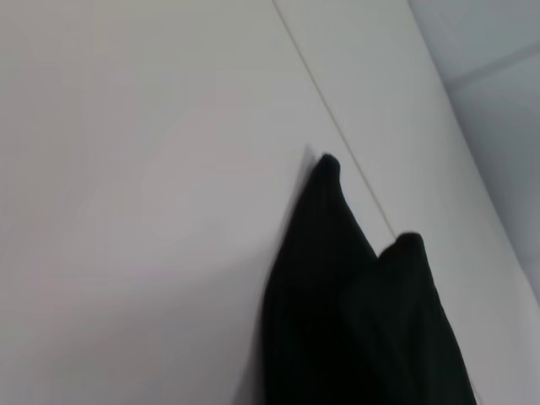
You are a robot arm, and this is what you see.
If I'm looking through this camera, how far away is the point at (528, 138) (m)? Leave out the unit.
0.872

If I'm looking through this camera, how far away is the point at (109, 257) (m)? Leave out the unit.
0.142

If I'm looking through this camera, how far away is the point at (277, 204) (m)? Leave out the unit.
0.237

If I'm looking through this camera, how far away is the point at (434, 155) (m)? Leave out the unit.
0.611

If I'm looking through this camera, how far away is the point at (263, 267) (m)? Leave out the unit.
0.209

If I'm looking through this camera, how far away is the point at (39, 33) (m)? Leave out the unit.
0.148

